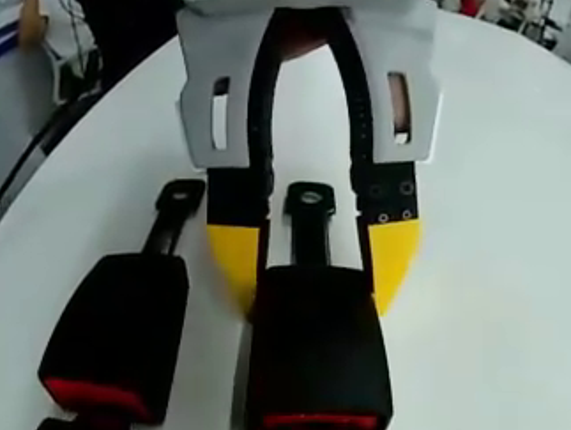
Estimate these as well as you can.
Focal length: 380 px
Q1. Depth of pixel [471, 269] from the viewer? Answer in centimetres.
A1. Looks like 20.2 cm.

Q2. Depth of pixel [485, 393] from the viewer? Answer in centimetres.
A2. Looks like 14.3 cm.

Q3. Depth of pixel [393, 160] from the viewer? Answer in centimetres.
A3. Looks like 14.3 cm.

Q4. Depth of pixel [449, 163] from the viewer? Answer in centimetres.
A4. Looks like 29.2 cm.

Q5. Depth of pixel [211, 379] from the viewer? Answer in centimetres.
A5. Looks like 14.9 cm.

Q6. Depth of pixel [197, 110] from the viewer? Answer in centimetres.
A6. Looks like 13.7 cm.

